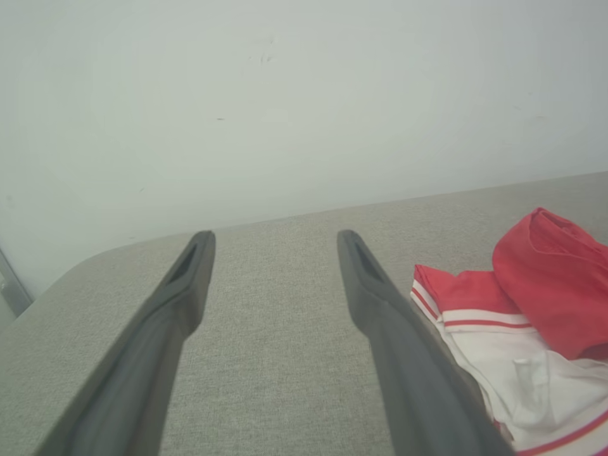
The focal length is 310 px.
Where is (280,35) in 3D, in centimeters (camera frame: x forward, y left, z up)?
(54.5, 4.3, 35.1)

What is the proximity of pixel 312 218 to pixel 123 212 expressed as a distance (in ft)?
1.514

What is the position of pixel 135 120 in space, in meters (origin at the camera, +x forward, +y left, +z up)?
(0.593, 0.337, 0.216)

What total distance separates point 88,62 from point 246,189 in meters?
0.381

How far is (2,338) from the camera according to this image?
353 mm

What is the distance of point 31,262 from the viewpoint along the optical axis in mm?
727

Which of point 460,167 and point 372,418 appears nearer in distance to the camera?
point 372,418

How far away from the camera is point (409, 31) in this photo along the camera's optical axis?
558 mm

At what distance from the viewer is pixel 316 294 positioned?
325 millimetres

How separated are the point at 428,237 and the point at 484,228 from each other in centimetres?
7.1

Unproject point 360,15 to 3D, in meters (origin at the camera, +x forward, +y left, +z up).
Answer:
(0.541, -0.102, 0.381)

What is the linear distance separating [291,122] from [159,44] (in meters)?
0.281

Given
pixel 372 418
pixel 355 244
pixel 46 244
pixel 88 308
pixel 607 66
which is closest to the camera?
pixel 355 244

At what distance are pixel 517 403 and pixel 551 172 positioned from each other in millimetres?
705

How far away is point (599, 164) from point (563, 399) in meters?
0.762

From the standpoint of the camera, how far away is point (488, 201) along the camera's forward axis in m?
0.463

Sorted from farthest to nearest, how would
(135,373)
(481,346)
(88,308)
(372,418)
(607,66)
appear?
(607,66) > (88,308) > (481,346) > (372,418) > (135,373)

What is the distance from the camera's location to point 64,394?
0.258 metres

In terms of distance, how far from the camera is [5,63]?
1.726ft

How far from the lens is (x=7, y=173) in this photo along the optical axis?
0.621 metres

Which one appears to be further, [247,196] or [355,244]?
[247,196]

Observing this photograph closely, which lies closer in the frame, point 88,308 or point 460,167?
point 88,308

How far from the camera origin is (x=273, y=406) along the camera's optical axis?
0.752ft
